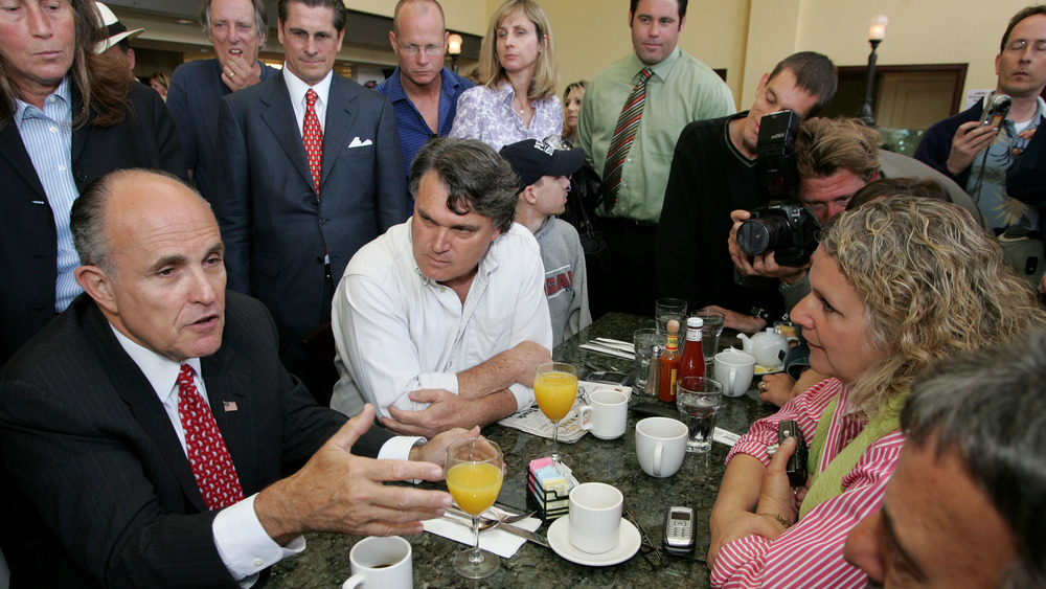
<question>Say the depth of the boy wearing navy cap at (551,231). I need it in metres. Round it. Format: JSON</question>
<answer>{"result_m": 2.3}</answer>
<question>check: width of the stemmed glass at (475,496) < 0.2 metres? Format: JSON</question>
<answer>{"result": true}</answer>
<question>Judging by the image, how wide do you think the man leaning on table at (446,301) is? I need it in metres. Round it. Format: JSON</question>
<answer>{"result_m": 0.5}</answer>
<question>How long is the stemmed glass at (475,496)? I need it in metres. Round it. Format: JSON</question>
<answer>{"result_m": 0.2}</answer>
<question>Estimate the distance from the camera to the stemmed glass at (475,496). I need it in metres. Round it. Format: JSON</question>
<answer>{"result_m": 1.1}</answer>
